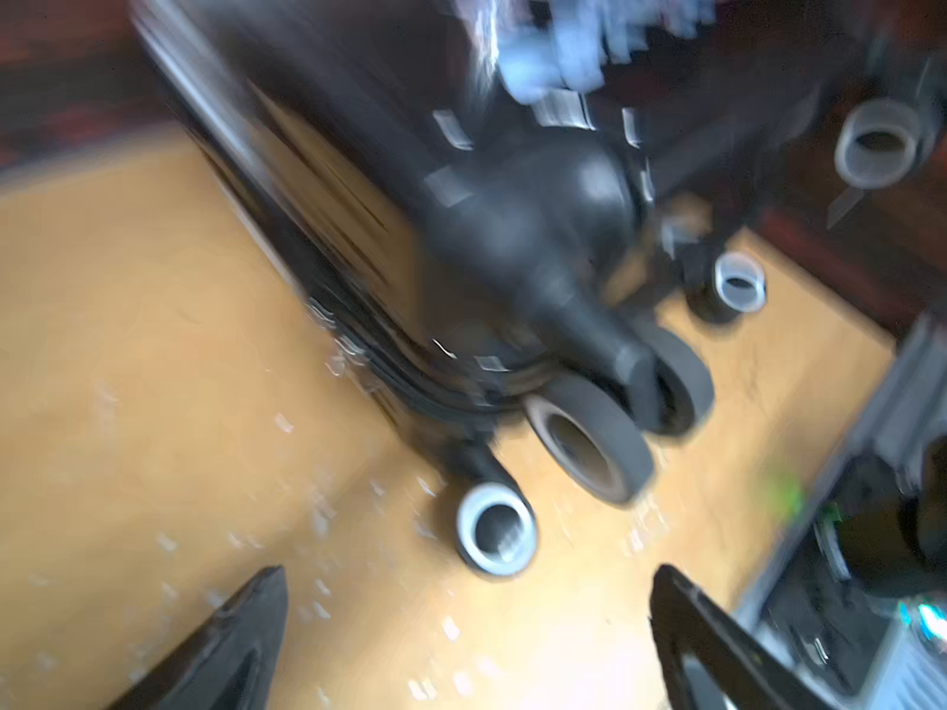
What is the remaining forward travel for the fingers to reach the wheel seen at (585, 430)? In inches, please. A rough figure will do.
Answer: 2 inches.
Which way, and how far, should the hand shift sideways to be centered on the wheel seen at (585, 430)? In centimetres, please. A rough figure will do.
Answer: Right 5 centimetres.
